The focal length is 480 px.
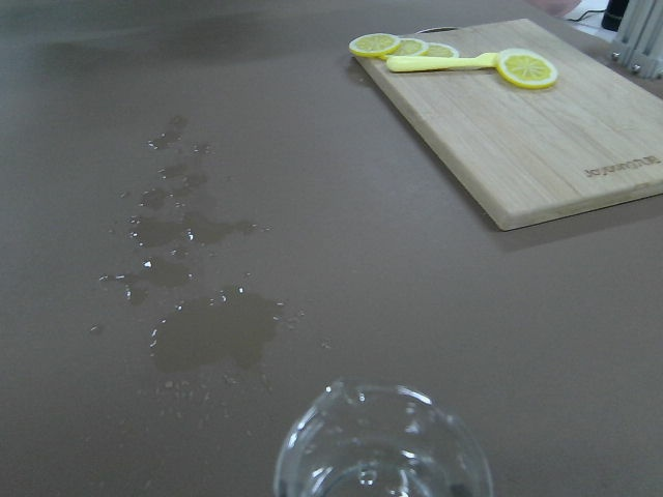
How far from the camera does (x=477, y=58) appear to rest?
0.50 m

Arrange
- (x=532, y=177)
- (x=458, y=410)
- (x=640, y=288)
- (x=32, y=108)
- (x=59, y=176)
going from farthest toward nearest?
(x=32, y=108) → (x=59, y=176) → (x=532, y=177) → (x=640, y=288) → (x=458, y=410)

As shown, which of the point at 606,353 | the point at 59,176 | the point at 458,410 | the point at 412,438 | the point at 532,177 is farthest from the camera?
the point at 59,176

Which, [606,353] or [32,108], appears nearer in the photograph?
[606,353]

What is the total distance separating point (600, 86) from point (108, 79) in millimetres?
520

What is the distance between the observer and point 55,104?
0.49 metres

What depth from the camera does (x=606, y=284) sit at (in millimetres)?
315

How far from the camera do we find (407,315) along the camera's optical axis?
11.70 inches

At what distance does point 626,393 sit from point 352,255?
180 millimetres

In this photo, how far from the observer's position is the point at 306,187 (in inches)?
15.32

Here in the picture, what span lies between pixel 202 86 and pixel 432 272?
34.1cm

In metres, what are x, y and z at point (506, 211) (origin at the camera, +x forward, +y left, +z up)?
(0.343, -0.124, 0.025)

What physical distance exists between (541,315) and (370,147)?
0.693 feet

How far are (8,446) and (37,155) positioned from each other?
0.904 feet

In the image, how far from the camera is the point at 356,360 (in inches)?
10.80

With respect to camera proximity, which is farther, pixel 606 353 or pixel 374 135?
pixel 374 135

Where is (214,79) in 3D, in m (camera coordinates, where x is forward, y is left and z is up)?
(0.530, 0.130, 0.186)

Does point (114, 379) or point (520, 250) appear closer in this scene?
point (114, 379)

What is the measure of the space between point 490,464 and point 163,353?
0.19 metres

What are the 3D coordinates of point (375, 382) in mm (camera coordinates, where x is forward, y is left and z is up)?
(262, -23, -74)

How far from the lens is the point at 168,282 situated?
31.7 cm

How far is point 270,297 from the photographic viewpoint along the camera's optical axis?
30.7 cm

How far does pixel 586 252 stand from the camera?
0.34 metres
